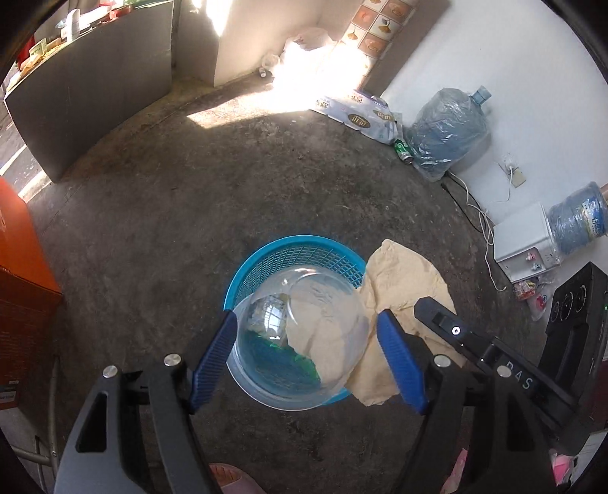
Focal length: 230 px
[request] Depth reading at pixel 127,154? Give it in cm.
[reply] 50.6 cm
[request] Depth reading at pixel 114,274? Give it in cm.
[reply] 41.5 cm
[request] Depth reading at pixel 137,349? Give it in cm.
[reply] 38.7 cm
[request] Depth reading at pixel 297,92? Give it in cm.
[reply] 76.8 cm
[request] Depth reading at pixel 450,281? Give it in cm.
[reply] 73.7 cm
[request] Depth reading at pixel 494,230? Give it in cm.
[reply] 99.4 cm
